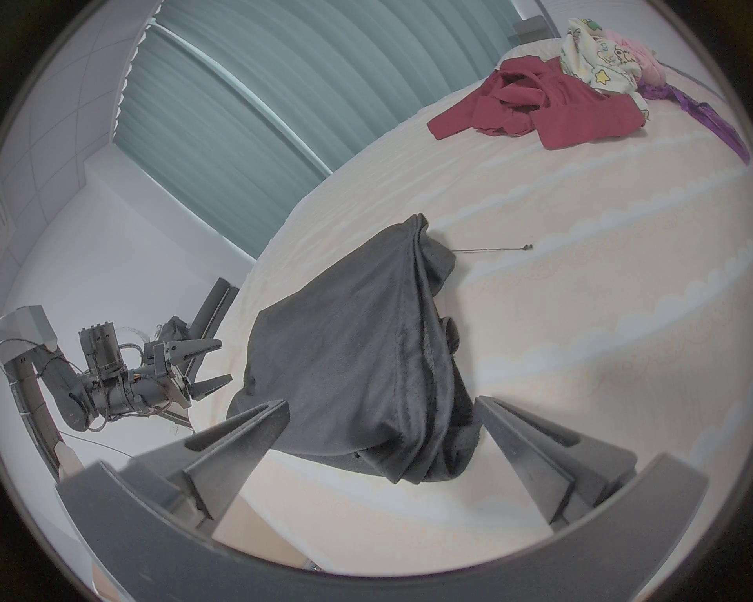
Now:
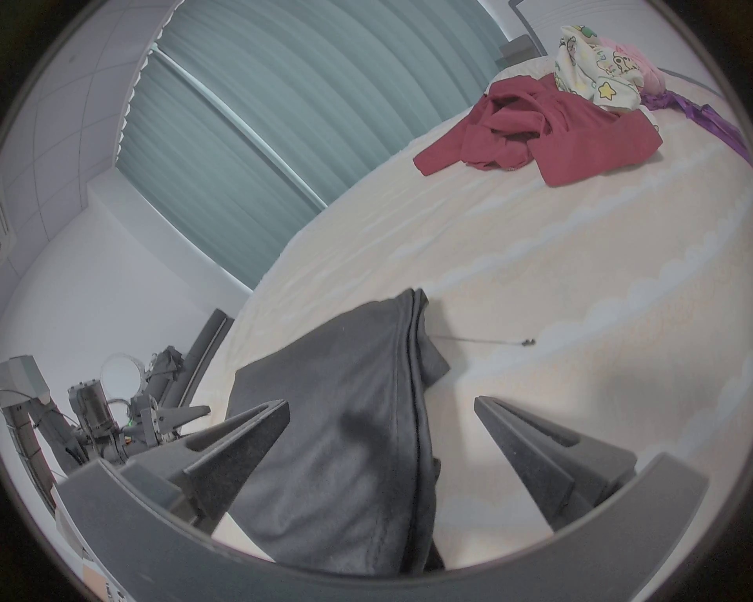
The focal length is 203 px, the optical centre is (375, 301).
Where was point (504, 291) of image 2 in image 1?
[508, 218]
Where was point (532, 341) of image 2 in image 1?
[530, 246]
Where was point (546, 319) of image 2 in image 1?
[539, 233]
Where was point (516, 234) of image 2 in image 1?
[518, 181]
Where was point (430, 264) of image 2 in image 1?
[447, 204]
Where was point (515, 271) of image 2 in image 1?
[516, 204]
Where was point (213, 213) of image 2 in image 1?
[216, 182]
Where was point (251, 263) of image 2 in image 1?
[255, 233]
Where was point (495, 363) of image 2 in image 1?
[503, 263]
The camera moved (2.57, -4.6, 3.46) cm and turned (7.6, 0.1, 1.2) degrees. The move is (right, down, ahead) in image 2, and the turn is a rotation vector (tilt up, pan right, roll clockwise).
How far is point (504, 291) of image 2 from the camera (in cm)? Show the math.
Match in image 1: (508, 218)
Lens distortion: too large to triangulate
Depth by eye ~ 11.9 cm
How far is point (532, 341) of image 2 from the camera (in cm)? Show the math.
Match in image 1: (530, 246)
Lens distortion: too large to triangulate
Depth by eye ~ 9.1 cm
